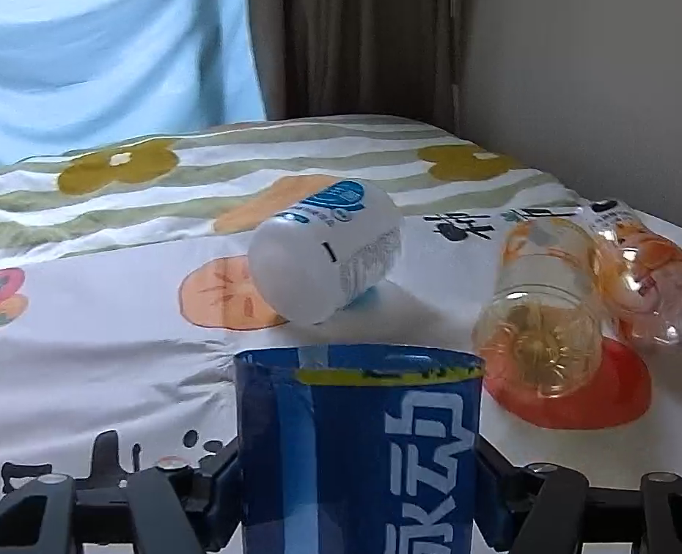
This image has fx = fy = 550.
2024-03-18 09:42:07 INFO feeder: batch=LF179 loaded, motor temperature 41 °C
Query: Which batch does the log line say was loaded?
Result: The batch loaded was LF179.
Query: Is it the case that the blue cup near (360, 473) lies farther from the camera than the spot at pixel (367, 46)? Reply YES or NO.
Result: NO
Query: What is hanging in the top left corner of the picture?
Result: It is a light blue cloth, like a curtain.
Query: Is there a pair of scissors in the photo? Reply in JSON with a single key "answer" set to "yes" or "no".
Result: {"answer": "no"}
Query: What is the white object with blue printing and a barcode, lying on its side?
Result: A white plastic bottle
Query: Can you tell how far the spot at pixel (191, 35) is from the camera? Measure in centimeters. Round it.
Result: approximately 143 cm
